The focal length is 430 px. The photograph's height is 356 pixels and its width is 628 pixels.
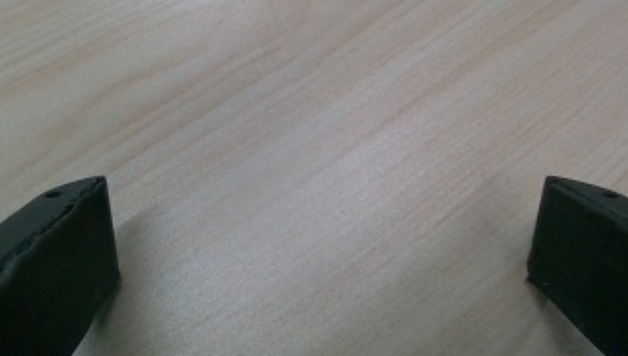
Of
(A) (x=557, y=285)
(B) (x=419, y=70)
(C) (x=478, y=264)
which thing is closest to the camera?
(A) (x=557, y=285)

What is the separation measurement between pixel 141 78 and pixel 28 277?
0.07 meters

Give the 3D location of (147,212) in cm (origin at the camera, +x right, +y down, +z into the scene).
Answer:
(-4.1, 0.9, 10.3)

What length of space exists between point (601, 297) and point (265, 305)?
62 millimetres

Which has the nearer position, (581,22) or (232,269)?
(232,269)

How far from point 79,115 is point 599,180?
0.455 feet

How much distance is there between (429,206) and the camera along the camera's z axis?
4.29 inches

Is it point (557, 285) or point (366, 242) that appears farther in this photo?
point (366, 242)

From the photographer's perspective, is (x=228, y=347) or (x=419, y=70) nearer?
(x=228, y=347)

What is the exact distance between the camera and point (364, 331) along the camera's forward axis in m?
0.10

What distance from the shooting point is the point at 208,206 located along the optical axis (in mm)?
105

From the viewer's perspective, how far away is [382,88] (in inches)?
4.85

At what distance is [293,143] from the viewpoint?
11.4 cm

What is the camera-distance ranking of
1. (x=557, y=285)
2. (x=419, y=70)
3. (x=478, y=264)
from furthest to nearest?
(x=419, y=70), (x=478, y=264), (x=557, y=285)

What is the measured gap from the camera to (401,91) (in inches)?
4.85

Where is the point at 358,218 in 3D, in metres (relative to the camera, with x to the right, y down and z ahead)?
(0.011, 0.010, 0.107)

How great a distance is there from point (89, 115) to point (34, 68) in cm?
2.6

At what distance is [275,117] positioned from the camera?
11.7 centimetres

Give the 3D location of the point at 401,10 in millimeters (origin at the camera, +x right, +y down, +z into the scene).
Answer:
(28, -53, 137)

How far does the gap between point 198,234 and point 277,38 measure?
64 millimetres

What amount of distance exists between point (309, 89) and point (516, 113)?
5.8 centimetres

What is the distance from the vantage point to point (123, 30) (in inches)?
4.97

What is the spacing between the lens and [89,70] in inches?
4.69
